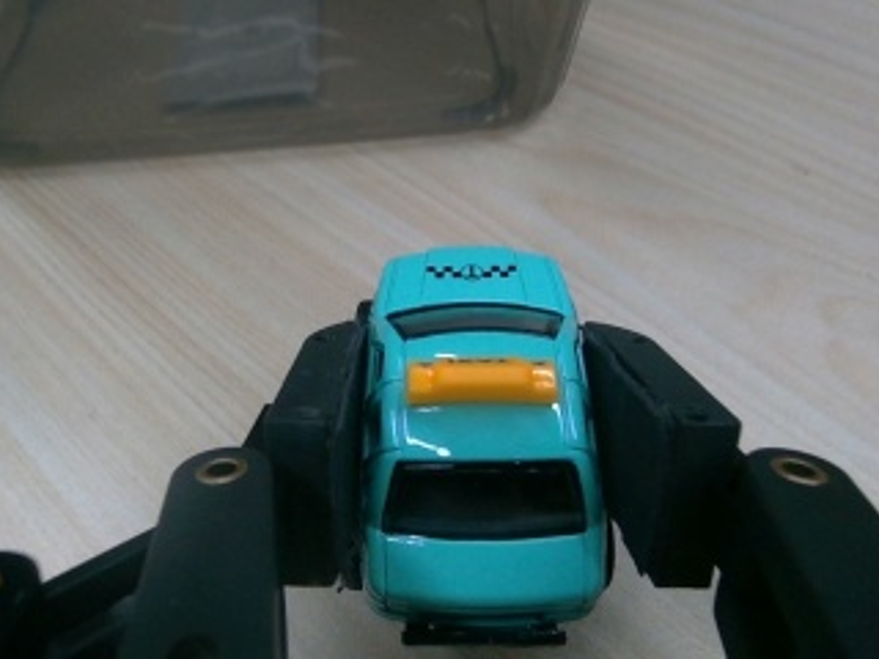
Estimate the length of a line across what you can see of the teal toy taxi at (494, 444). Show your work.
Real size ~ 3.2 cm
Edge pixels: (363, 448), (591, 442)
Apparent size = sqrt((591 - 363)**2 + (448 - 442)**2) = 228 px
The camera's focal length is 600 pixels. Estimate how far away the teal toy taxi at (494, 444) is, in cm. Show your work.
Depth = focal length * real size / apparent size = 600 * 3.2 / 228 = 8.4 cm
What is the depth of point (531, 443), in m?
0.081
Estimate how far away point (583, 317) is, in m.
0.146
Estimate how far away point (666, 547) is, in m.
0.074
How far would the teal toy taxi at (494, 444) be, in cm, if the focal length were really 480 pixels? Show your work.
Depth = focal length * real size / apparent size = 480 * 3.2 / 228 = 6.7 cm
